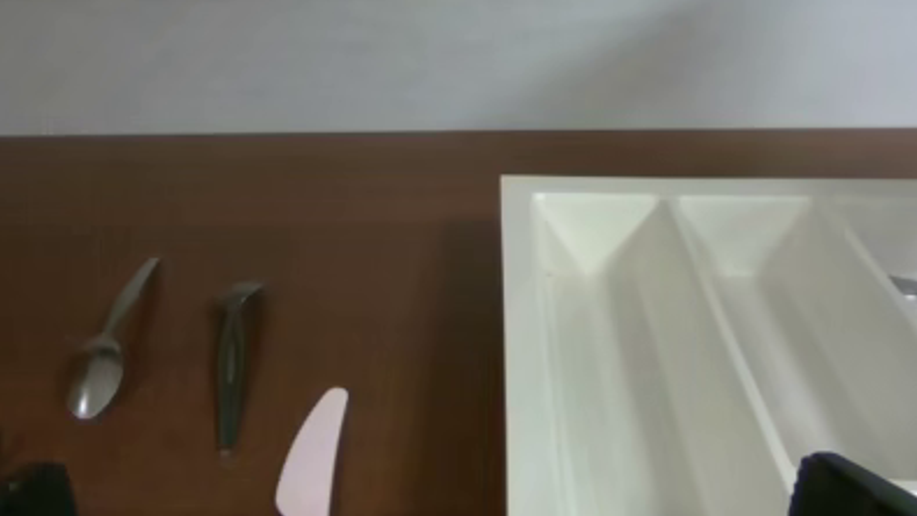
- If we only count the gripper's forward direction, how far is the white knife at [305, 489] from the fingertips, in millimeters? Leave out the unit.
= 157
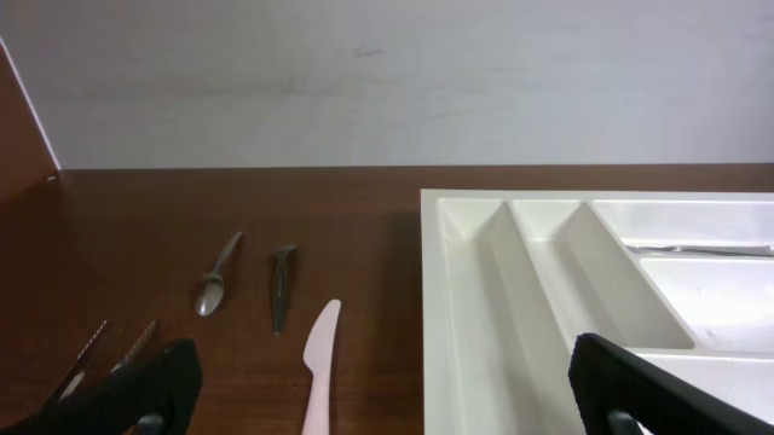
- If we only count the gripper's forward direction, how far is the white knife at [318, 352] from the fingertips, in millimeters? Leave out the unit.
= 157
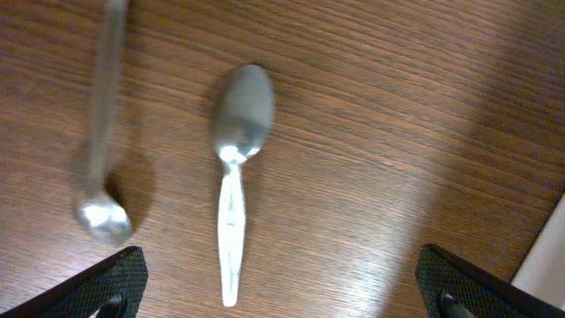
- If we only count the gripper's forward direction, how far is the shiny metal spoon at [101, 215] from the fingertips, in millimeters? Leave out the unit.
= 39
